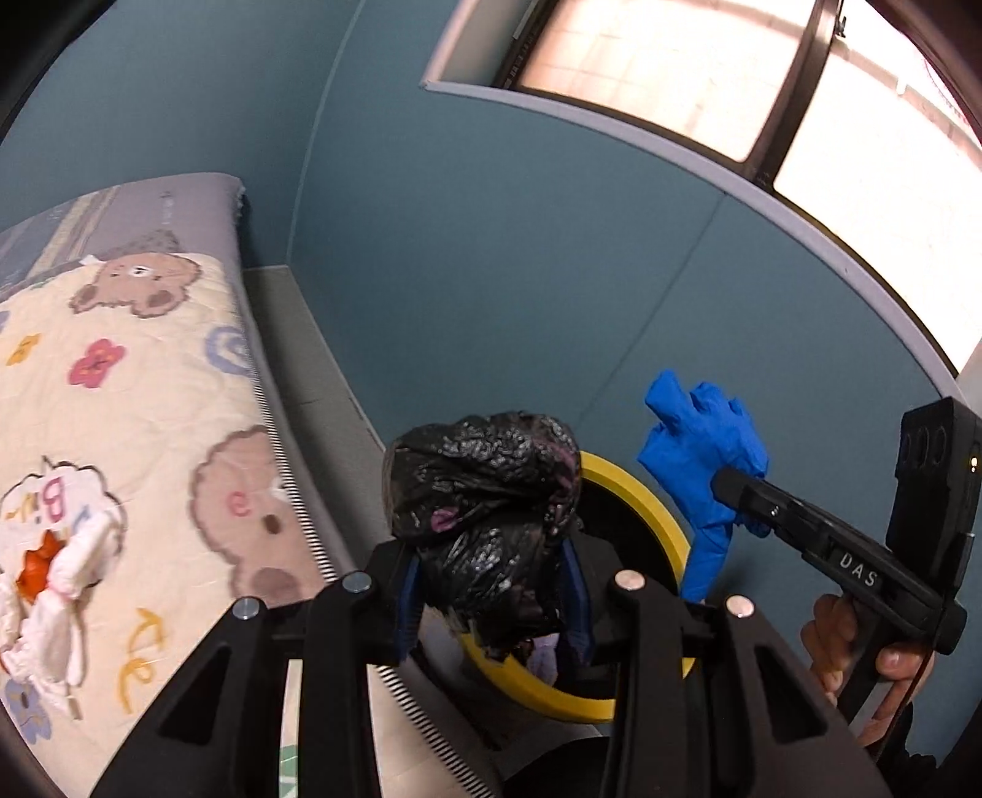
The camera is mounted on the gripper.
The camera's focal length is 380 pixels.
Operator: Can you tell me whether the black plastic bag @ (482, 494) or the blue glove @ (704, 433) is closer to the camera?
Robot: the black plastic bag
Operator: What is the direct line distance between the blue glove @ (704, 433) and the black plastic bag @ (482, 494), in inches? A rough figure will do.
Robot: 5in
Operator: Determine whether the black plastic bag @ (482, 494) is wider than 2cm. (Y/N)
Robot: Y
